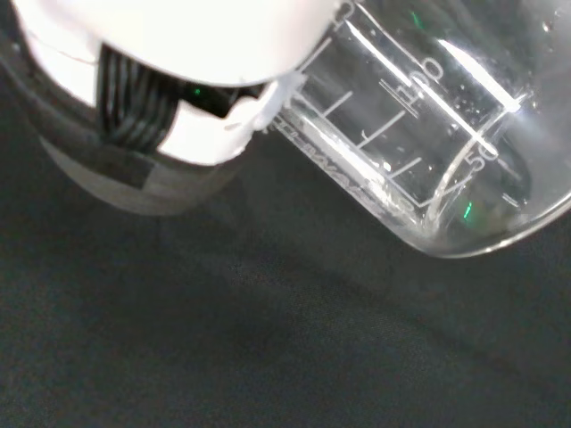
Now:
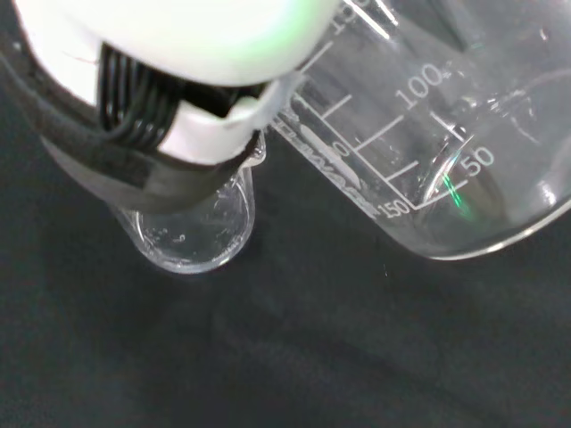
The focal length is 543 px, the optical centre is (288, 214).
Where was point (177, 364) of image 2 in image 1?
[120, 269]
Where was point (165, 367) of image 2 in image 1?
[107, 273]
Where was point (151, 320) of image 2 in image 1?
[87, 219]
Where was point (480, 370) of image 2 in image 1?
[424, 279]
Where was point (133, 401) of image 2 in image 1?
[70, 309]
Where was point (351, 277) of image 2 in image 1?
[310, 183]
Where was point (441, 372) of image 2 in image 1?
[389, 280]
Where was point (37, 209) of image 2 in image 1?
out of view
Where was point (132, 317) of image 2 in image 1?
[63, 215]
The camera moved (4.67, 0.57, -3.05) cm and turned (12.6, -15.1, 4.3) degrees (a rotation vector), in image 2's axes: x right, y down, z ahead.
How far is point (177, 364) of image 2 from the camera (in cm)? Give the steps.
Match in image 1: (120, 269)
Lens distortion: small
Corrected for the turn = (120, 269) rotated by (-12.6, 15.1, -4.3) degrees = (273, 397)
Shift in x = 273 - 177 = 96 px
Pixels from centre = 273 - 288 = -15 px
Depth = (focal length × move right - pixels from centre × move ahead) / shift = (543 × 4.67 - (-15) × (-3.05)) / 96 = (2535.81 - 45.75) / 96 = 2490.06 / 96 = 25.9 cm
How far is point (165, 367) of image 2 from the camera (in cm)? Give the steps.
Match in image 1: (107, 273)
Lens distortion: small
Corrected for the turn = (107, 273) rotated by (-12.6, 15.1, -4.3) degrees = (261, 401)
Shift in x = 261 - 165 = 96 px
Pixels from centre = 261 - 288 = -27 px
Depth = (focal length × move right - pixels from centre × move ahead) / shift = (543 × 4.67 - (-27) × (-3.05)) / 96 = (2535.81 - 82.35) / 96 = 2453.46 / 96 = 25.6 cm
